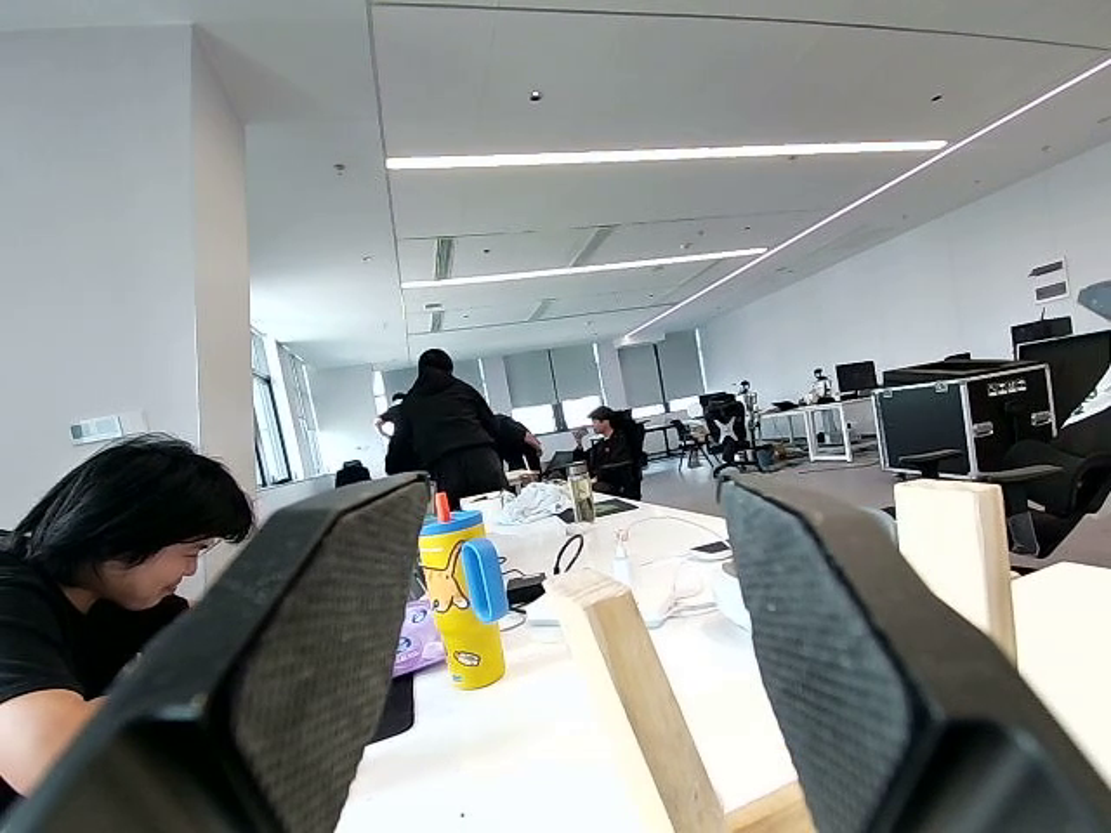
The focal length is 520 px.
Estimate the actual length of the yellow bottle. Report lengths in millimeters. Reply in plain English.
Measured end to end, the yellow bottle is approximately 213 millimetres.
